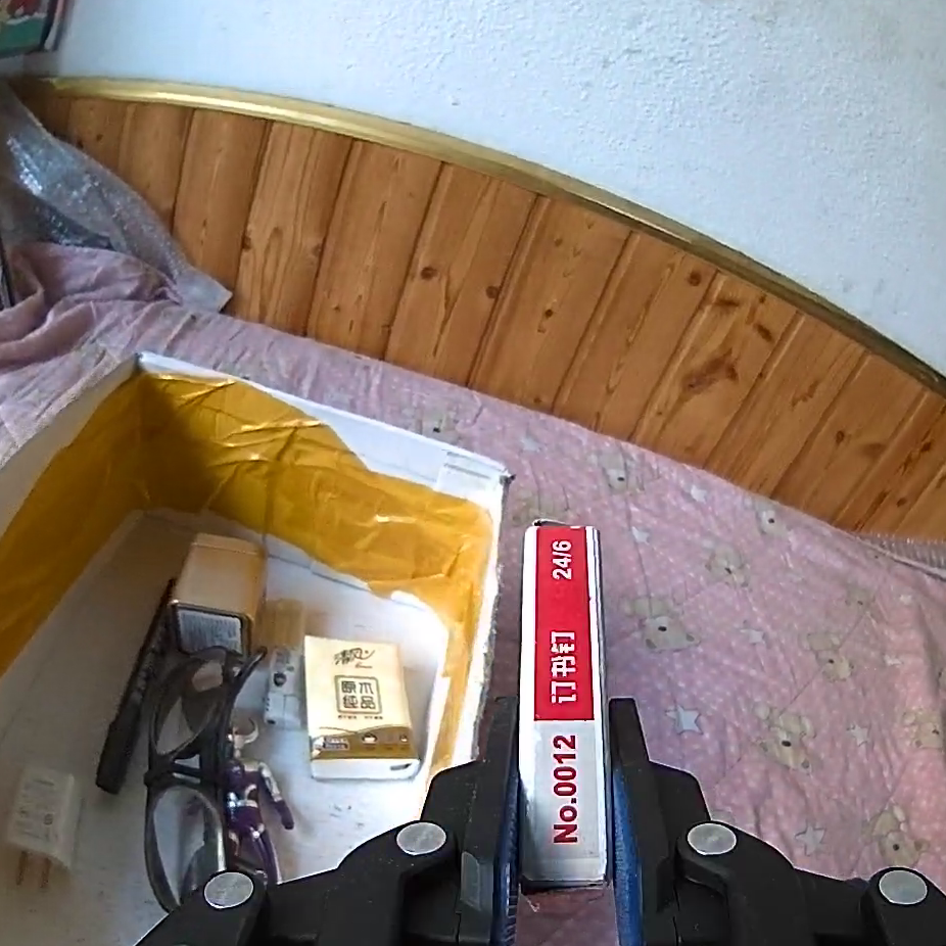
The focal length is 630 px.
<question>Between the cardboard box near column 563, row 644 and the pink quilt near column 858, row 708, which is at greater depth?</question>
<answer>pink quilt</answer>
